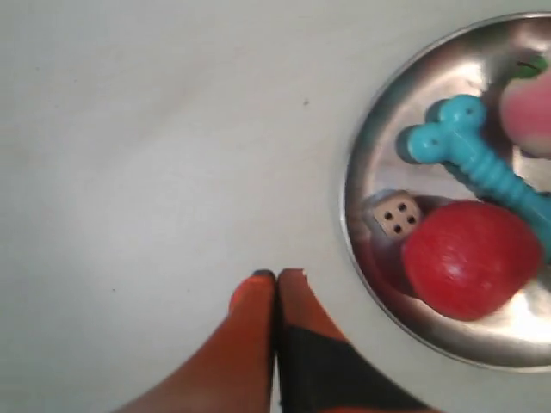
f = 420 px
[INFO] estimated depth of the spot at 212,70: 0.342 m
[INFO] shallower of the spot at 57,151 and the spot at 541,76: the spot at 541,76
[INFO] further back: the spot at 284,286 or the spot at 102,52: the spot at 102,52
